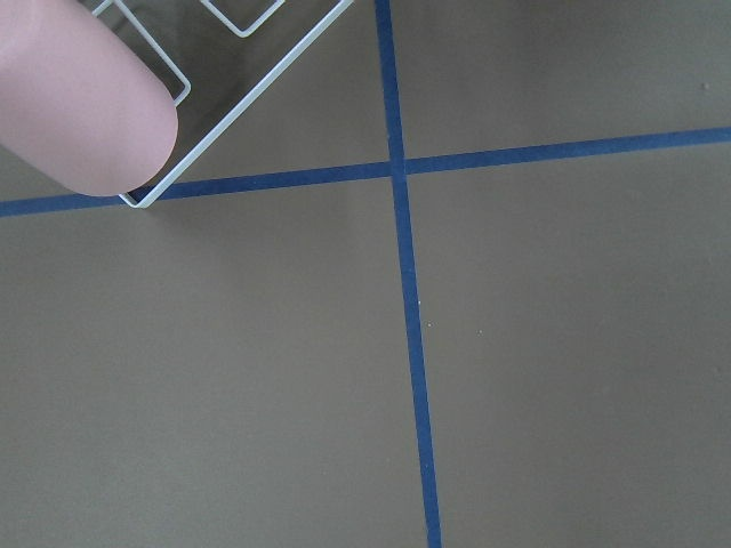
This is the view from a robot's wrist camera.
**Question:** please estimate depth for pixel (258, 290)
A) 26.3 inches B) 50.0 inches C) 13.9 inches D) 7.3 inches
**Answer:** C

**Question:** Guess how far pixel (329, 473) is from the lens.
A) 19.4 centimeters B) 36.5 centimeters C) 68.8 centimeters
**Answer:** B

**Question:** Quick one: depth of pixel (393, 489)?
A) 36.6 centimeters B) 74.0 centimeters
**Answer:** A

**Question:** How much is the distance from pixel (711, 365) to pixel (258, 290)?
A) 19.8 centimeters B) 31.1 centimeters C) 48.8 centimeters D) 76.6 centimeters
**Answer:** B

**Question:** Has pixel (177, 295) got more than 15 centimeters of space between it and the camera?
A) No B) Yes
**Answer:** B

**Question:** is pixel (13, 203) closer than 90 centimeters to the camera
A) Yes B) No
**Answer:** A

